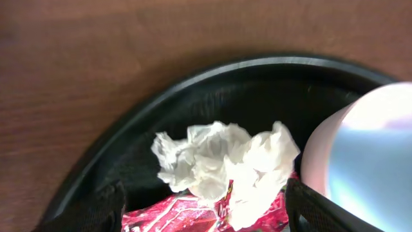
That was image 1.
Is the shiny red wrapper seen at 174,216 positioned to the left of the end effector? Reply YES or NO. YES.
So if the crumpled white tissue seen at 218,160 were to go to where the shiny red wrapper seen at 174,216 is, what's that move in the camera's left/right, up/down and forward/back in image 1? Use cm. Left 3.1 centimeters / down 3.8 centimeters / back 0.1 centimeters.
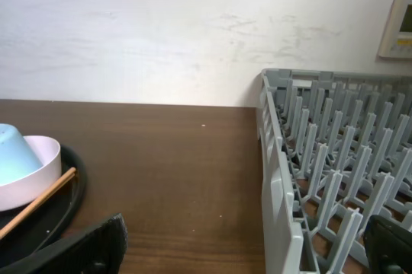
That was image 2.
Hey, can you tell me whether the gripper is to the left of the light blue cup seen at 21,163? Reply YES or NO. NO.
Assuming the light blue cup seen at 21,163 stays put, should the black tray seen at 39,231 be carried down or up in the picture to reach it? Up.
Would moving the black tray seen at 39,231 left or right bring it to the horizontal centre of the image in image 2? Right.
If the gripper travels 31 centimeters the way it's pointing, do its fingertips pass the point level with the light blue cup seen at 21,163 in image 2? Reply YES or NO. YES.
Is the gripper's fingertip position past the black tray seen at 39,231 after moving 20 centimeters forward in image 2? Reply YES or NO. YES.
